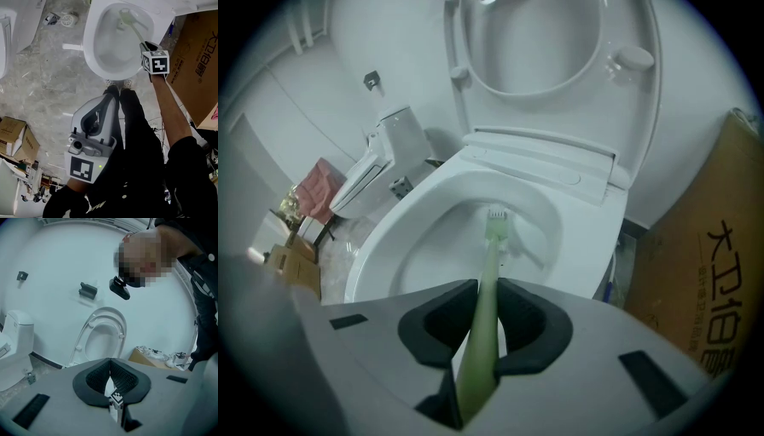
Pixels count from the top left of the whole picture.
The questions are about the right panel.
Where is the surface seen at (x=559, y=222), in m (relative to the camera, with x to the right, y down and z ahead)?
(0.094, 0.009, 0.162)

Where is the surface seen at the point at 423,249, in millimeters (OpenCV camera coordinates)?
(-173, 89, 317)

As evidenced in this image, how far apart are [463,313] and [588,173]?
230 millimetres

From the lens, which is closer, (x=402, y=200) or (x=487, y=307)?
(x=487, y=307)

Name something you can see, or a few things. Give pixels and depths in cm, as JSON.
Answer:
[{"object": "green toilet brush", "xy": [492, 247], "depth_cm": 15.1}]

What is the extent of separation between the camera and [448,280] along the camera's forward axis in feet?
1.090

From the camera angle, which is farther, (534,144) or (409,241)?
(409,241)

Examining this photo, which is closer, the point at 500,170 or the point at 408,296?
the point at 408,296

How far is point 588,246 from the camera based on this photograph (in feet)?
0.410

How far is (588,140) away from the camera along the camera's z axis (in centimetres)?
15.5

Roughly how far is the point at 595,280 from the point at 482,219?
0.302 m

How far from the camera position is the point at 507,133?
0.814 ft

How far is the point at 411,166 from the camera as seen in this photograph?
642 mm

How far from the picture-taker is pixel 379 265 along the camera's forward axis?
0.200 metres

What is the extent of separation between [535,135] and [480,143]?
0.127 metres

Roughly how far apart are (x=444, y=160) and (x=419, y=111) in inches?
17.99

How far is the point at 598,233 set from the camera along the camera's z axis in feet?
0.421

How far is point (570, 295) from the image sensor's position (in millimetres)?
68
